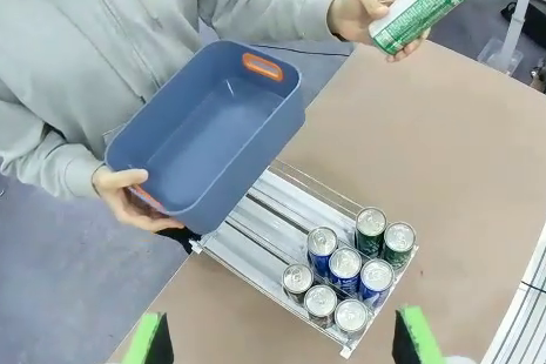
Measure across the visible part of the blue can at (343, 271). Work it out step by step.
True size ≈ 4.6 cm
Opposite edges: (330, 270), (360, 273)
Size in the image = √((360 − 330)² + (273 − 270)²) = 30 px
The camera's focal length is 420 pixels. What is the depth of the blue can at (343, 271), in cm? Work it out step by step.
Distance = focal length × true size ÷ size in the image = 420 × 4.6 ÷ 30 = 64.4 cm
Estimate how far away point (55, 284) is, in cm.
182.0
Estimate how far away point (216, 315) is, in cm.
78.4
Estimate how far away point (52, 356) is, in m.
1.647
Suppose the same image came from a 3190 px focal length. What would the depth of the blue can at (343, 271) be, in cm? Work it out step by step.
Distance = focal length × true size ÷ size in the image = 3190 × 4.6 ÷ 30 = 489.1 cm
